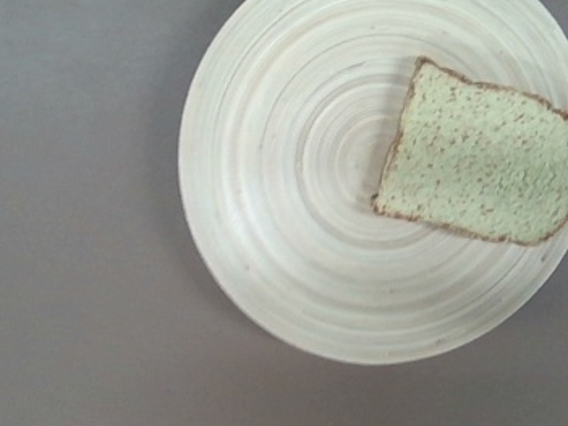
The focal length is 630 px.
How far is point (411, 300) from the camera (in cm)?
49.9
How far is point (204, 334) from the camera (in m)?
0.515
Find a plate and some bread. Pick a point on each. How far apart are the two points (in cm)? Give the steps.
Plate: pixel (296, 89), depth ~ 45.4 cm
Bread: pixel (487, 162), depth ~ 45.6 cm
Offset across the image ~ 14.8 cm
Depth offset = 45.6 - 45.4 = 0.2 cm
Straight-line distance = sqrt(offset across the image**2 + depth offset**2) = sqrt(14.8**2 + 0.2**2) = 14.8 cm
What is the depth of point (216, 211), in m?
0.457
